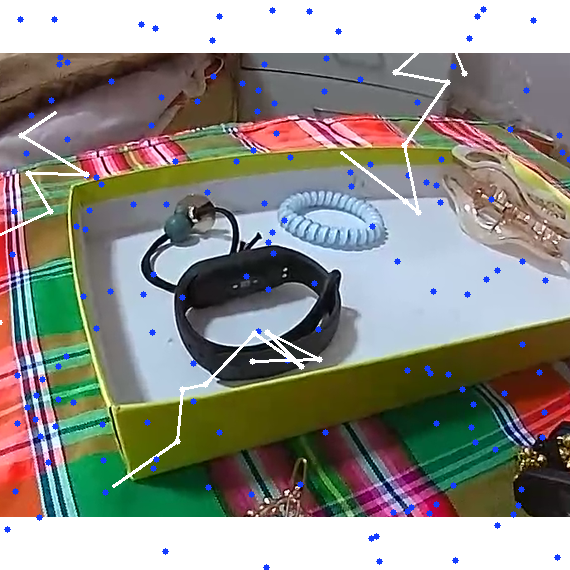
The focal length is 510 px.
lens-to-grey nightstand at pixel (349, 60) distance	87.4 cm
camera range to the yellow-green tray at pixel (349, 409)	16.2 cm
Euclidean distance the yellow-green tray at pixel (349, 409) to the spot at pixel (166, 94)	64.3 cm
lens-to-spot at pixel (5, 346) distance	18.4 cm
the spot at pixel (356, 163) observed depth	29.1 cm
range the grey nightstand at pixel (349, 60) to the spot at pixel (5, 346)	84.9 cm
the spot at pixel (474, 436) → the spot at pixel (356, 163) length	17.5 cm
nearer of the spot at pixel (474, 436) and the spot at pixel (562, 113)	the spot at pixel (474, 436)
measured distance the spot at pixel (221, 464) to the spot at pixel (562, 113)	145.5 cm
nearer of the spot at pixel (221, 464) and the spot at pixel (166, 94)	the spot at pixel (221, 464)
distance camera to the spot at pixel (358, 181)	29.6 cm
